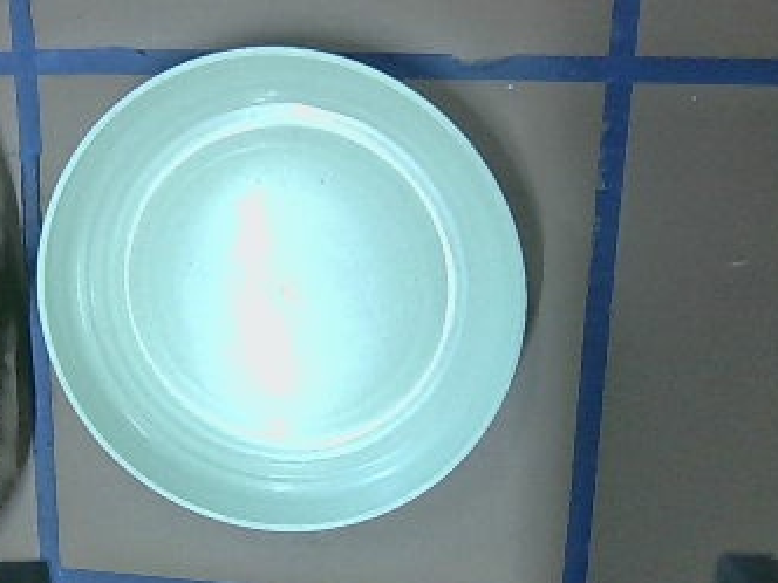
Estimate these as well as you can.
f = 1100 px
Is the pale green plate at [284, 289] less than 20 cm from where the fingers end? No.
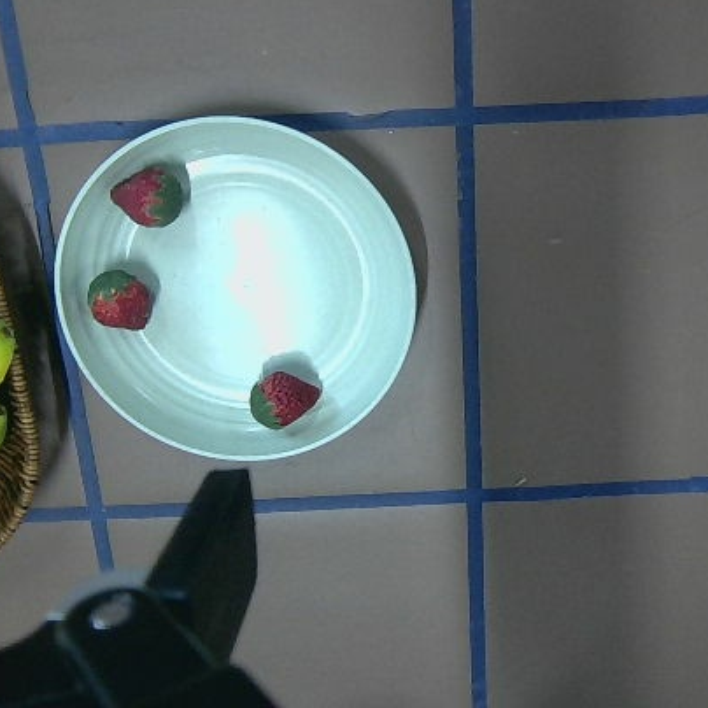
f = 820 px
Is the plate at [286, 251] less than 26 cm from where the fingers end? No.
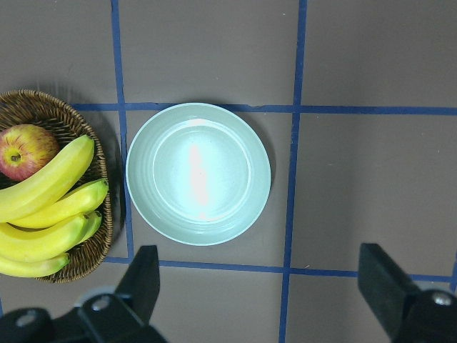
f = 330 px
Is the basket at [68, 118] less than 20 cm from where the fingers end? No.
